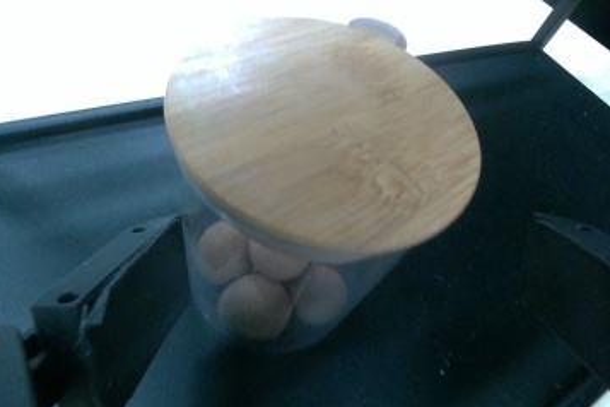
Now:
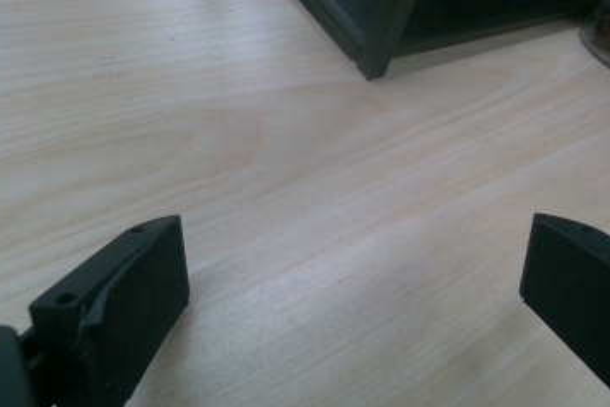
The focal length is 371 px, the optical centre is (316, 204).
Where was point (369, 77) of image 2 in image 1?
out of view
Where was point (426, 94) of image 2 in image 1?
out of view
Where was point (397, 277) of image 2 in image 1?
out of view
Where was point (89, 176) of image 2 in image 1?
out of view
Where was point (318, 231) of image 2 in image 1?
out of view
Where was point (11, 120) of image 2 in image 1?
out of view
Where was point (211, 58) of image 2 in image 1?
out of view
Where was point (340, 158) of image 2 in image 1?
out of view
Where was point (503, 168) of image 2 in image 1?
out of view
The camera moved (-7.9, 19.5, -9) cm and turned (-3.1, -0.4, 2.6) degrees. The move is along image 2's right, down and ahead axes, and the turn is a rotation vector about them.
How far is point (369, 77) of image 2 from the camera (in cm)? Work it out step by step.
Match in image 1: out of view, so can't triangulate
Depth by eye ≈ 16.5 cm
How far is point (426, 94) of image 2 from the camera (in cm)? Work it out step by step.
Match in image 1: out of view, so can't triangulate
Depth by eye ≈ 16.9 cm
